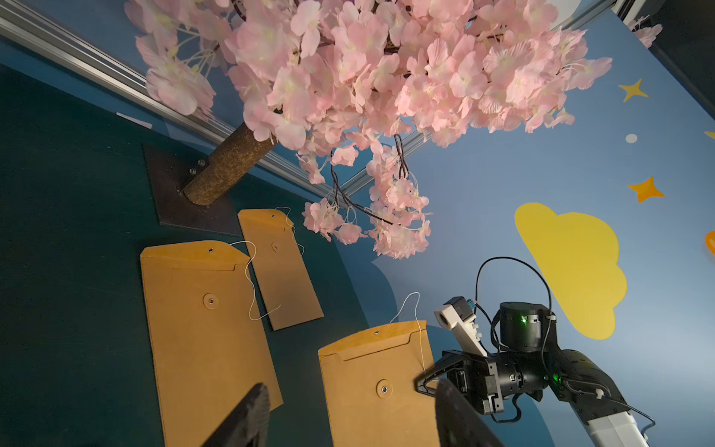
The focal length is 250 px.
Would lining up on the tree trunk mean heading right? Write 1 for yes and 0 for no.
0
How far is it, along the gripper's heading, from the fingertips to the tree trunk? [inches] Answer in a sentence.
For the fingertips to be even with the tree trunk, the arm must advance 12.8 in.
